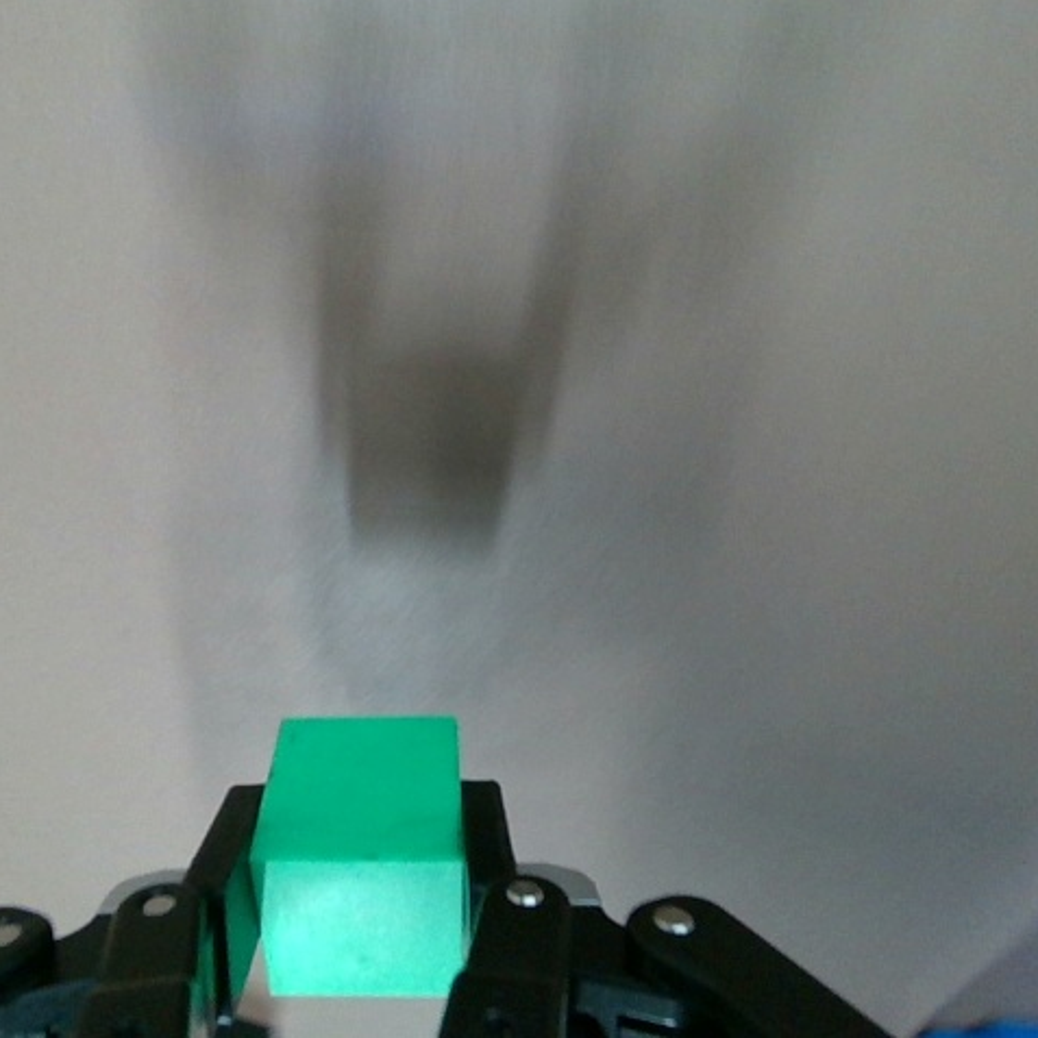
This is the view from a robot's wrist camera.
How long do you think the green cube is in mm? Number only. -> 47
How wide is the green cube where the fingers would close on it in mm? Number only. -> 34
Work out how far the green cube is from the camera's viewpoint. [mm] Number only. -> 134
